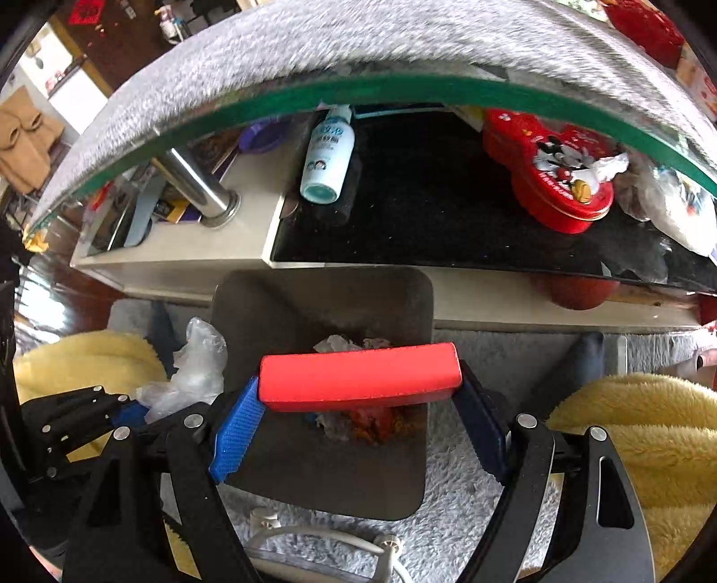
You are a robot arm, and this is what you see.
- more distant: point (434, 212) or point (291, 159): point (291, 159)
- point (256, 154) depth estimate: 29.8 centimetres
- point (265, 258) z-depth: 24.9 centimetres
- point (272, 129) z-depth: 30.4 centimetres
